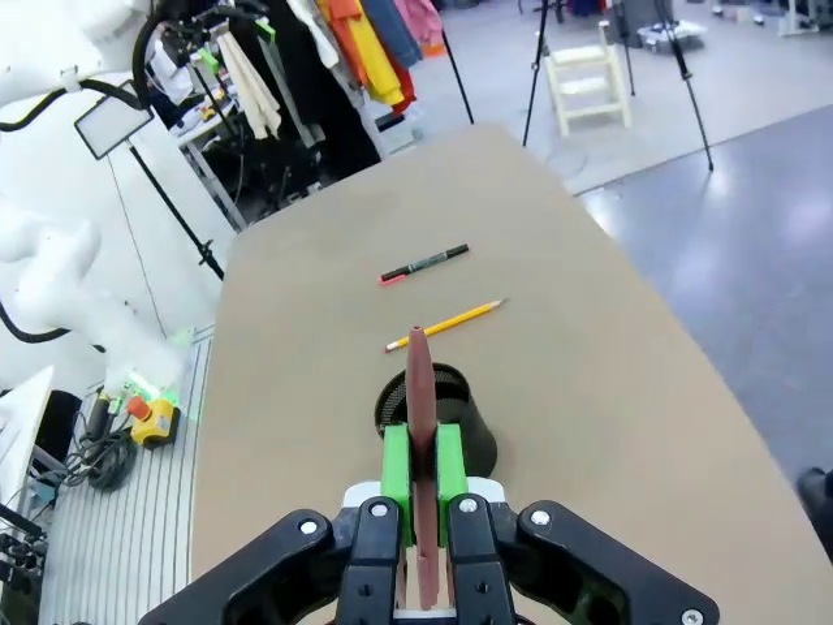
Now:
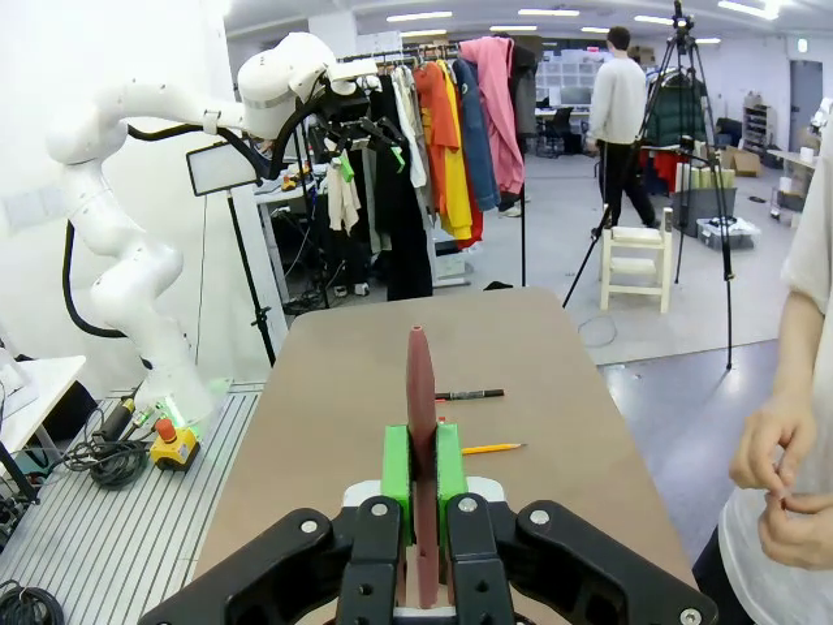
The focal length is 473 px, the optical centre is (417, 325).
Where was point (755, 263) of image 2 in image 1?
[709, 60]
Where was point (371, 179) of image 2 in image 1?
[281, 75]
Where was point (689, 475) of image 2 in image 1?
[699, 286]
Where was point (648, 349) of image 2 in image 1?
[622, 166]
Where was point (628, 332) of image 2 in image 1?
[596, 154]
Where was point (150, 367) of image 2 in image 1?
[103, 351]
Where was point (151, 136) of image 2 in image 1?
[22, 122]
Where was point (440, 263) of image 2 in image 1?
[386, 138]
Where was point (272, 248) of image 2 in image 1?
[212, 180]
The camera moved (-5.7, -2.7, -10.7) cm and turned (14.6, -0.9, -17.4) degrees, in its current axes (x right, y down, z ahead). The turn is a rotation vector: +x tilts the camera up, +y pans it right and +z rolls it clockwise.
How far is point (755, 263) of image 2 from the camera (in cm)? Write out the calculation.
Match in image 1: (709, 60)
Lens distortion: too large to triangulate
Estimated depth ≈ 306.2 cm
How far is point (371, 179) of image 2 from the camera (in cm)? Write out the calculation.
Match in image 1: (281, 75)
Lens distortion: too large to triangulate
Estimated depth ≈ 192.0 cm
